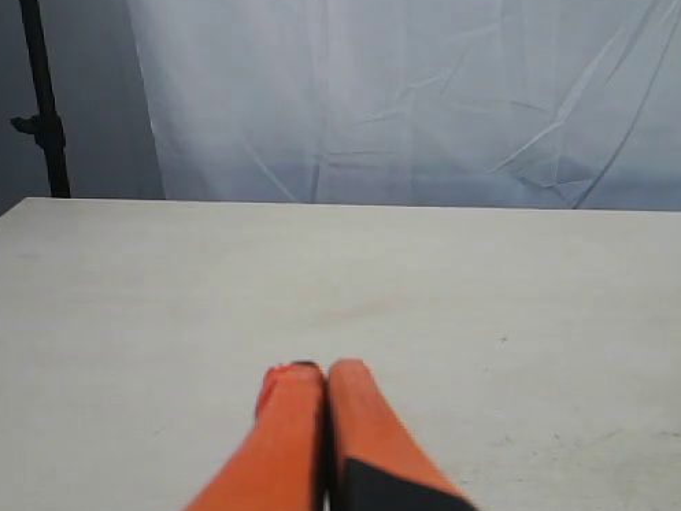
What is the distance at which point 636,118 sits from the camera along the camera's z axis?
0.70 m

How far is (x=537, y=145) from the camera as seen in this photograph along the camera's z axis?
72.8 cm

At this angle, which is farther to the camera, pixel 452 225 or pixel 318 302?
pixel 452 225

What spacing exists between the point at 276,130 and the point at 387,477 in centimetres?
69.3

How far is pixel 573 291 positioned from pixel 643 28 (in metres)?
0.29

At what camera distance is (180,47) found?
0.71m

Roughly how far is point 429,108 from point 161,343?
394mm

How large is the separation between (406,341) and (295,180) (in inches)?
13.58

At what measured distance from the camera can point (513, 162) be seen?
0.74 metres

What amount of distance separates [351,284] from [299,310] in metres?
0.06

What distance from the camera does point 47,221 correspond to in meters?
0.66

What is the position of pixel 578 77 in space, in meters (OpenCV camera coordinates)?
(0.241, -0.180, 0.690)

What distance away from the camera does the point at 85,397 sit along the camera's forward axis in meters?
0.43

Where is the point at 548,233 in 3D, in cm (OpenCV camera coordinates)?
(19.2, -2.1, 63.2)

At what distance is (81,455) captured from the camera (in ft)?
1.27

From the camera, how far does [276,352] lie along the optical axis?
1.541 feet

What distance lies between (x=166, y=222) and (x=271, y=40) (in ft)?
0.73

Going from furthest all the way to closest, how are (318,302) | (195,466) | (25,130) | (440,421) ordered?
(25,130) > (318,302) > (440,421) > (195,466)

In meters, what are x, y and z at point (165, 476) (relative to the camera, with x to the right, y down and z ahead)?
(-0.096, 0.121, 0.373)

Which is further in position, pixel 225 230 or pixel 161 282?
pixel 225 230

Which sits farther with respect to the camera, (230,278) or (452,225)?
(452,225)

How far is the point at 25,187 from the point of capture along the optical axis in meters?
0.97

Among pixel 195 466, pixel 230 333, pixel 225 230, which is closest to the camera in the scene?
pixel 195 466
